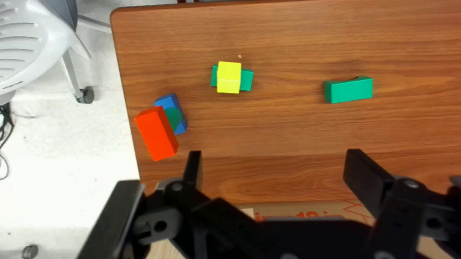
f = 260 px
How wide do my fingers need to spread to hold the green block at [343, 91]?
29 millimeters or so.
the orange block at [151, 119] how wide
It measures about 35 millimeters.
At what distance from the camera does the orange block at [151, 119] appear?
Roughly 305 millimeters from the viewpoint.
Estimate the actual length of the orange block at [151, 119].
That's around 62 millimeters.
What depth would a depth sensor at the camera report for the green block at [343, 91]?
Maybe 378 millimeters.
